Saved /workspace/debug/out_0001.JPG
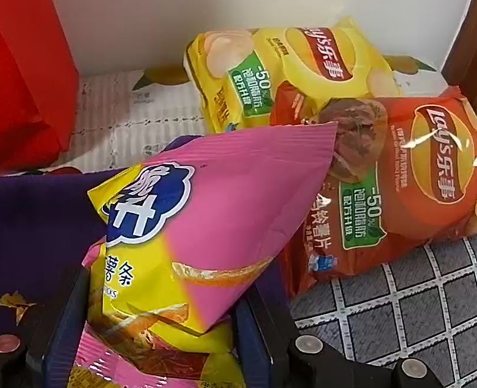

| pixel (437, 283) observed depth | 23 centimetres. |
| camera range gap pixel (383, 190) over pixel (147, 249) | 12 centimetres. |
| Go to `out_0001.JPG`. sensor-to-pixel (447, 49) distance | 41 centimetres. |
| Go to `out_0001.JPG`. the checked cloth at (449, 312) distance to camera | 23 centimetres. |
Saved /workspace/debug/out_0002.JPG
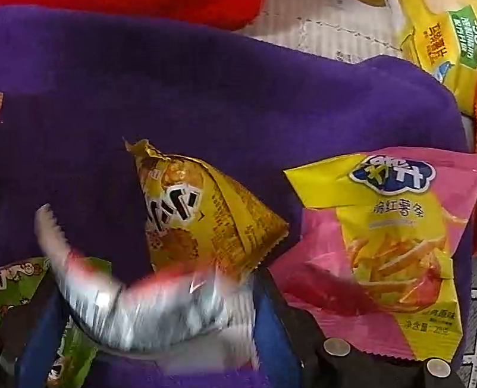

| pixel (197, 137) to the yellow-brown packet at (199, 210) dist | 7 centimetres. |
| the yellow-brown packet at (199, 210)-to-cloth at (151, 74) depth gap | 6 centimetres. |
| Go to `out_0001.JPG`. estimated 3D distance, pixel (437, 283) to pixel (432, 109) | 12 centimetres. |
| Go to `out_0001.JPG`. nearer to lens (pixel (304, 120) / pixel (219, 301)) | Pixel (219, 301). |
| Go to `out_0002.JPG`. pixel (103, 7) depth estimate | 20 centimetres. |
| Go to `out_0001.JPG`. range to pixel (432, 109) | 22 centimetres. |
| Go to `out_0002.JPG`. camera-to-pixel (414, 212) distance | 13 centimetres. |
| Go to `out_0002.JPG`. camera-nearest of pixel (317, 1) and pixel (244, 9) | Pixel (244, 9). |
